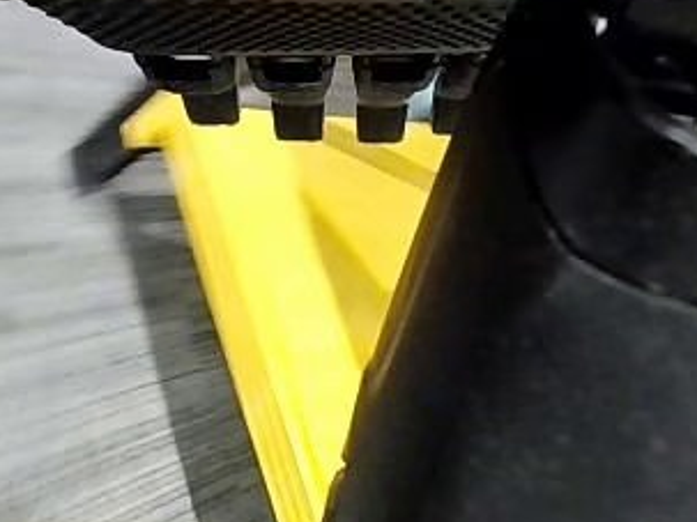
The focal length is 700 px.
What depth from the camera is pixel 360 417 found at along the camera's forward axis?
3.21 inches

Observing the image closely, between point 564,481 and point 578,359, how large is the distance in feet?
0.042

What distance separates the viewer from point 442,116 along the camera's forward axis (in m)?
0.150

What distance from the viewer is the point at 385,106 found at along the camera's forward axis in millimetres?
146

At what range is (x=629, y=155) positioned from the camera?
0.053 meters

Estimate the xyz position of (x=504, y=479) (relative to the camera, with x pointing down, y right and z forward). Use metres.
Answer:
(0.020, 0.015, 0.068)

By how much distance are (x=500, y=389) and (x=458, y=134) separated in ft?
0.080

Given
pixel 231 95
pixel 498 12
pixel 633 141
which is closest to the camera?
pixel 633 141

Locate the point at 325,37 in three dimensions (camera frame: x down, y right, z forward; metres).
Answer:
(-0.029, -0.003, 0.086)

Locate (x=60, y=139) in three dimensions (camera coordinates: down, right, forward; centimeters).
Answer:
(-11.2, -26.1, 62.5)

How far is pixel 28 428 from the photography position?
0.564 metres

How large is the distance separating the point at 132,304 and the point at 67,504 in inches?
6.48

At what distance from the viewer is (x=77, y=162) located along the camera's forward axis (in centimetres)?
63.0

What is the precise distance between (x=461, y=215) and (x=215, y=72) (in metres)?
0.092

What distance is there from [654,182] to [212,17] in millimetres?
54

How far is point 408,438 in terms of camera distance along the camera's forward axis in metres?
0.072

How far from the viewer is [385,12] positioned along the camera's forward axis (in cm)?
7.6

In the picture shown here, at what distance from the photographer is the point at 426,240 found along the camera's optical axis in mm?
71

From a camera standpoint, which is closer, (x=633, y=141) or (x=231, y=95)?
(x=633, y=141)

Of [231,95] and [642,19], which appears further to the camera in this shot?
[231,95]

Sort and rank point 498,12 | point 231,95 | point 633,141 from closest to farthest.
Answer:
point 633,141
point 498,12
point 231,95
